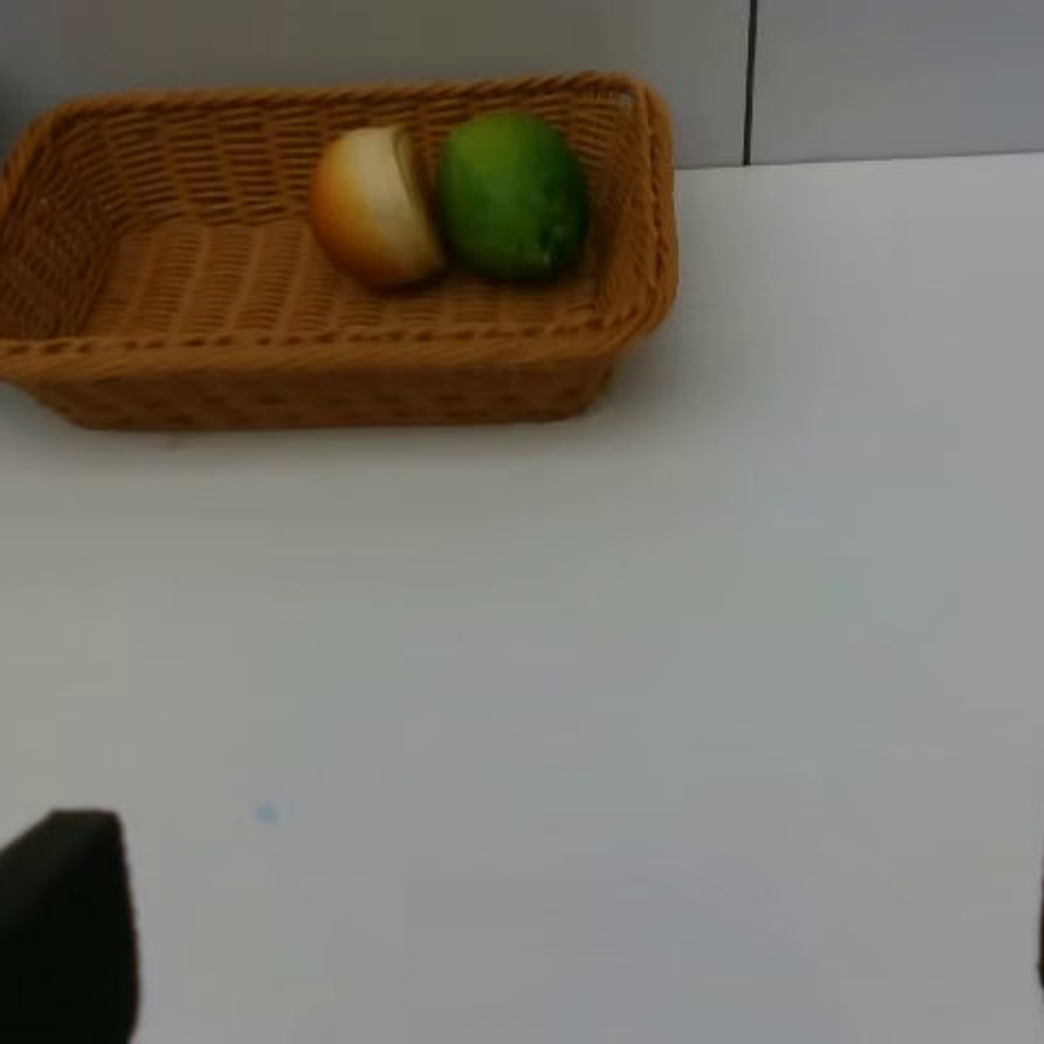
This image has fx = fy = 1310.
Claim one: the tan basket at pixel (x=140, y=277) is bigger than the green oval fruit at pixel (x=512, y=183). Claim two: the green oval fruit at pixel (x=512, y=183) is bigger than the tan basket at pixel (x=140, y=277). Which claim is false, claim one or claim two?
Answer:
claim two
Is the arm less likely to bump nearby things while moving the tan basket at pixel (x=140, y=277) than while moving the green oval fruit at pixel (x=512, y=183)?
Answer:
no
